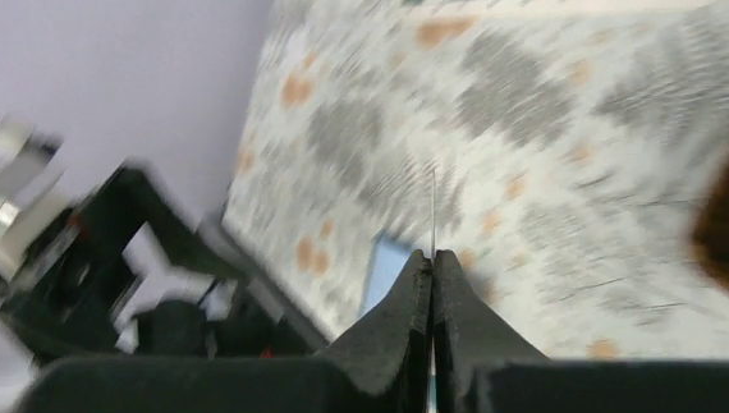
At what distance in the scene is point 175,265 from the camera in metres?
0.469

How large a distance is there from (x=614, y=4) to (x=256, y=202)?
21.89 inches

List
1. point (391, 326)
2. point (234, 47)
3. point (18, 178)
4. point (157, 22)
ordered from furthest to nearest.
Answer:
point (234, 47)
point (157, 22)
point (18, 178)
point (391, 326)

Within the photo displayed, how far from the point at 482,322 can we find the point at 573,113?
0.318 metres

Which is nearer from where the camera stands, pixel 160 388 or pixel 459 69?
pixel 160 388

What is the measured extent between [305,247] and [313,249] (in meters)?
0.023

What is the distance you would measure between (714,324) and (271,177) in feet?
1.890

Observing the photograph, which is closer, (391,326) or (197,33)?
(391,326)

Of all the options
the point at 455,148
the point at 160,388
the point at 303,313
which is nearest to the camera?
the point at 160,388

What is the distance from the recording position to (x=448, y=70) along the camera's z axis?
19.01 inches

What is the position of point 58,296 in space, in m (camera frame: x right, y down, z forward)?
(-0.195, 0.057, 0.385)

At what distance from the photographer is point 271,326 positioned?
705mm

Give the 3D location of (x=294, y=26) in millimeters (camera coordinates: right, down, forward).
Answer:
(-90, -239, 743)

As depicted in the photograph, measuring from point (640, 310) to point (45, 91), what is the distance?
2.582ft

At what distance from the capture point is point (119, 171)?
0.420 metres

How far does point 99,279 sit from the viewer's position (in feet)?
1.366

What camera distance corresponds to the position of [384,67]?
0.564m

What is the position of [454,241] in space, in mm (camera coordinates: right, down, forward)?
(77, 29, 460)

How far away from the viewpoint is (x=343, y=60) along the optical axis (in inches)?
24.87

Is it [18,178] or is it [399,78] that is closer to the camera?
[18,178]

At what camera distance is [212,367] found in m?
0.035

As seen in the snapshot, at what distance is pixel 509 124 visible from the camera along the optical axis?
419 millimetres

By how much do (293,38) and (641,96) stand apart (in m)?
0.517
